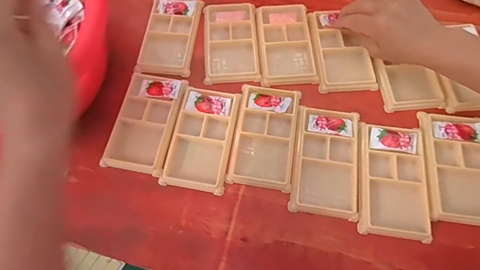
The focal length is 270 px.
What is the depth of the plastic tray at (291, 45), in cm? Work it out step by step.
Opposite edges: (287, 5), (287, 84)
Actual span ≈ 11.7 cm
Apparent span = 84 − 5 = 79 px
Depth = focal length × actual span ÷ apparent span = 270 × 11.7 ÷ 79 = 40.0 cm
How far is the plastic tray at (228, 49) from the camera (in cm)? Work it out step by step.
Opposite edges: (232, 3), (232, 82)
Actual span ≈ 11.8 cm
Apparent span = 82 − 3 = 79 px
Depth = focal length × actual span ÷ apparent span = 270 × 11.8 ÷ 79 = 40.3 cm
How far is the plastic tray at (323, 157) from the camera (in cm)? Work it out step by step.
Opposite edges: (334, 111), (322, 214)
Actual span ≈ 13.0 cm
Apparent span = √((334 − 322)² + (214 − 111)²) = 104 px
Depth = focal length × actual span ÷ apparent span = 270 × 13.0 ÷ 104 = 33.8 cm
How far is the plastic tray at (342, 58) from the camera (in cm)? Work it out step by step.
Opposite edges: (337, 10), (349, 91)
Actual span ≈ 11.8 cm
Apparent span = √((349 − 337)² + (91 − 10)²) = 82 px
Depth = focal length × actual span ÷ apparent span = 270 × 11.8 ÷ 82 = 38.9 cm
